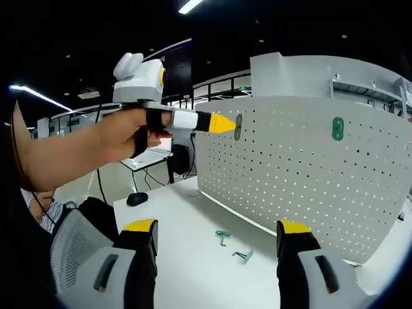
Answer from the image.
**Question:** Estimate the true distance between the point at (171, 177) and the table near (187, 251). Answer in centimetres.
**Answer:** around 71.7 centimetres

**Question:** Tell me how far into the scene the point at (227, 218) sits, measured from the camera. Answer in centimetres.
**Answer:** around 41.8 centimetres

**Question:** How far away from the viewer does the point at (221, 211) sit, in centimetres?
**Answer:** around 46.3 centimetres

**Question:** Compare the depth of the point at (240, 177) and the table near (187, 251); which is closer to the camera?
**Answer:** the table near (187, 251)

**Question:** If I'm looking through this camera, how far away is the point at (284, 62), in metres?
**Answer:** around 2.052 metres

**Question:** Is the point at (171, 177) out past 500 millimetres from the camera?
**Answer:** yes

